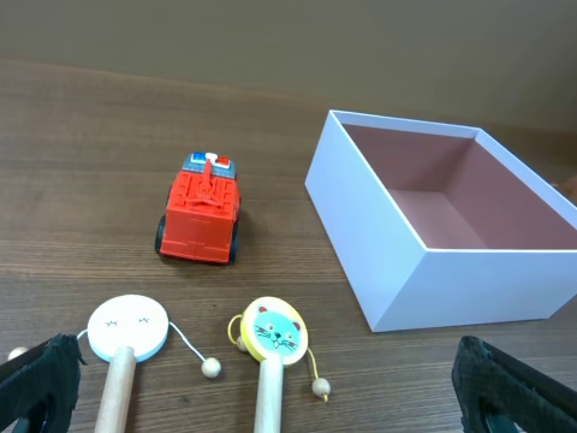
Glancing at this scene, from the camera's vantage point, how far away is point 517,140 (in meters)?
0.728

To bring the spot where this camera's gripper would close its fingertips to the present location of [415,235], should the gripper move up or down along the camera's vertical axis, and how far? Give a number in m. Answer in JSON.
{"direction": "up", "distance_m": 0.022}

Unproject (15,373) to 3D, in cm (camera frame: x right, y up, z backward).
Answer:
(-5.1, -3.0, -7.0)

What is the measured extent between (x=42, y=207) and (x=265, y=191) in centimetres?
20.7

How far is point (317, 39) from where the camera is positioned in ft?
1.923

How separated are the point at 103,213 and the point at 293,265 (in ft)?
0.563

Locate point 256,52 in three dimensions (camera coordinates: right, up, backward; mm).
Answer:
(-48, 244, -579)

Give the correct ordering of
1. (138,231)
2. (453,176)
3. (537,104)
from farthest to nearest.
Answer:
(537,104), (453,176), (138,231)

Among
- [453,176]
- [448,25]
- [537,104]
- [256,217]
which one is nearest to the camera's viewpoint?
[256,217]

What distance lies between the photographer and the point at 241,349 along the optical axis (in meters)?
0.265

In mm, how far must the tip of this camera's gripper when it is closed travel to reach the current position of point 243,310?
202

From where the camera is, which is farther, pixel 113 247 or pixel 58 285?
pixel 113 247

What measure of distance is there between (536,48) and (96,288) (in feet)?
2.519

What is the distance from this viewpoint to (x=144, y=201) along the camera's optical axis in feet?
1.166

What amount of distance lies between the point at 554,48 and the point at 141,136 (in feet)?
2.295

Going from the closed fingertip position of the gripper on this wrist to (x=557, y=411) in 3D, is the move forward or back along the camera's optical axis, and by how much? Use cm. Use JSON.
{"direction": "back", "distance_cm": 3.1}

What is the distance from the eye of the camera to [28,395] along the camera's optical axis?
73mm

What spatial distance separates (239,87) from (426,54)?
307 mm

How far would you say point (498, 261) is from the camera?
27.4 cm

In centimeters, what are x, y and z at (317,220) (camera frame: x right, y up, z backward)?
(2.9, -0.4, -39.6)

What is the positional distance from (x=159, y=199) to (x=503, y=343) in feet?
1.072

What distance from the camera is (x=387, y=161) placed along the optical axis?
0.440 meters

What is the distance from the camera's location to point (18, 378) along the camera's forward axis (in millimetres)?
70

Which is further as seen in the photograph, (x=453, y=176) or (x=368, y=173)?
(x=453, y=176)

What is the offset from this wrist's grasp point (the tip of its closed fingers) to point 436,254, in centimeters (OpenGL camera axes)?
(9.9, 1.0, -15.7)

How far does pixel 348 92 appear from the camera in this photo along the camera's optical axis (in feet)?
2.148

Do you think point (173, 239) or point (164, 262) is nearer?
point (173, 239)
